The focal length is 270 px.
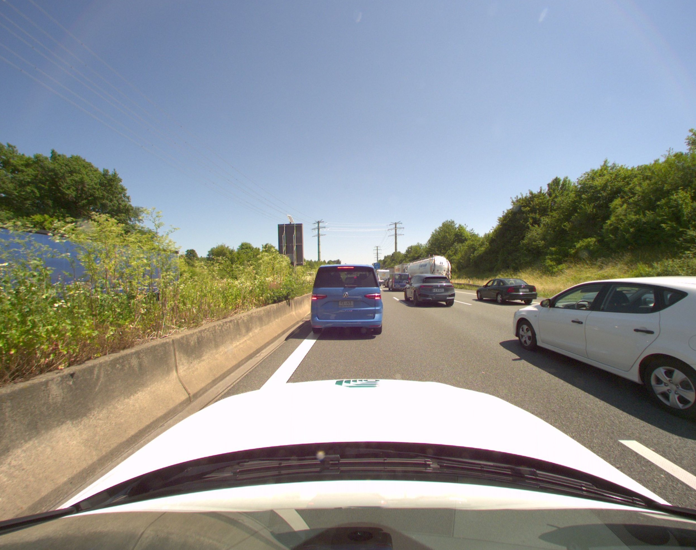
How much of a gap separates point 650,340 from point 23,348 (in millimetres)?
6103

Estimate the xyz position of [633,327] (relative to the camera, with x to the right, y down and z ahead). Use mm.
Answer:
(3530, 640, 3280)

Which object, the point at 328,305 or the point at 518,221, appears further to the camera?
the point at 518,221

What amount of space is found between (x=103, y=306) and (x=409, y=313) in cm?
955

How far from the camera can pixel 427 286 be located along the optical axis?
13.4 m

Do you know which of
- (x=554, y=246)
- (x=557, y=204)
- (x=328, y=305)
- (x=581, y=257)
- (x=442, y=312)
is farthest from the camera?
(x=557, y=204)

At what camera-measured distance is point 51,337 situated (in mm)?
2257

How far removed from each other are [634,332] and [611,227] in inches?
1087

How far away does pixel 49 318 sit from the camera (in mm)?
2223

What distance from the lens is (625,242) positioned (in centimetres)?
2122

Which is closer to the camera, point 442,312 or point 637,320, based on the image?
point 637,320

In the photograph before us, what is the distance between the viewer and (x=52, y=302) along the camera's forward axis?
234cm

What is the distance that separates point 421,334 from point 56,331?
6.59 metres

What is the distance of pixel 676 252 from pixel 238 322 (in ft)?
87.7

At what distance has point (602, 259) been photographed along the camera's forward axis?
22.7 meters

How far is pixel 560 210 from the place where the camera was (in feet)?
102

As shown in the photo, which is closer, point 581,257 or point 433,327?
point 433,327

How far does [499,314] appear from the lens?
1038 cm

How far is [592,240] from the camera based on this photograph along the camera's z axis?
24281mm

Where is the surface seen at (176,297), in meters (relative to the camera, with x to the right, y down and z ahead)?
(-2.66, 0.35, 4.28)

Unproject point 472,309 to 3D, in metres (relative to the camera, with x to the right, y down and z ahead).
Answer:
(5.66, 1.56, 12.20)

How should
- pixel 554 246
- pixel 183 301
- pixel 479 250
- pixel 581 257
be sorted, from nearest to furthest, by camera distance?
pixel 183 301
pixel 581 257
pixel 554 246
pixel 479 250

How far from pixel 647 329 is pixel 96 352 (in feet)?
19.7
